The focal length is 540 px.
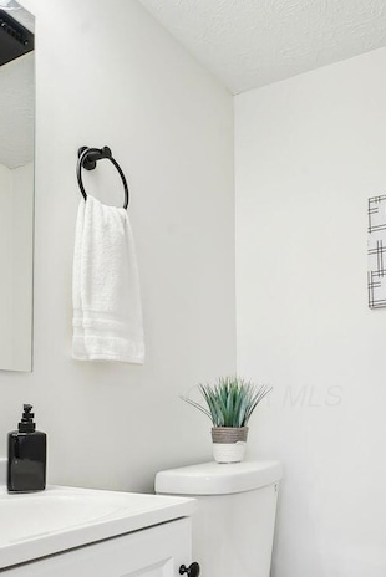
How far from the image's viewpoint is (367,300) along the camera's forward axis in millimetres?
1647

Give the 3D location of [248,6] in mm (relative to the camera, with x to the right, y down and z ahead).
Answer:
(172, -780, 1708)

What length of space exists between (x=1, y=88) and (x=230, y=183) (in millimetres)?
927

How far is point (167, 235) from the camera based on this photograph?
169 centimetres

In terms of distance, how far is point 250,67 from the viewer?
1976mm

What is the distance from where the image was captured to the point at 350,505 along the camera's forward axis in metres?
1.54

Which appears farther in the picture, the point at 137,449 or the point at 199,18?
the point at 199,18

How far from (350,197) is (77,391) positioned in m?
1.05

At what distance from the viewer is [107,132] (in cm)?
154

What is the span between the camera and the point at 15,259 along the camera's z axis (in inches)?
48.5

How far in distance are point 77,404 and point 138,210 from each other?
1.92ft

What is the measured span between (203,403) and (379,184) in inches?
35.1

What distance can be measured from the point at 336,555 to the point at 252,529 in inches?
15.0

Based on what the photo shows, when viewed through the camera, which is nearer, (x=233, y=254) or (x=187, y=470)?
(x=187, y=470)

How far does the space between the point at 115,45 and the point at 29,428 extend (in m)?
1.06

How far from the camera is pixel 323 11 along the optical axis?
5.55 ft

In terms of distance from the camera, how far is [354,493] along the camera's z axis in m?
1.54

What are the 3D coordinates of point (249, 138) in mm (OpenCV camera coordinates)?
(215, -519, 2059)

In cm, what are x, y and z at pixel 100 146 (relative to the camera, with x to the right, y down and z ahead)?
(-23, -34, 151)

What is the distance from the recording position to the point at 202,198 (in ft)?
6.15

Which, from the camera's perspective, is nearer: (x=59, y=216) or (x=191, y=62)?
(x=59, y=216)
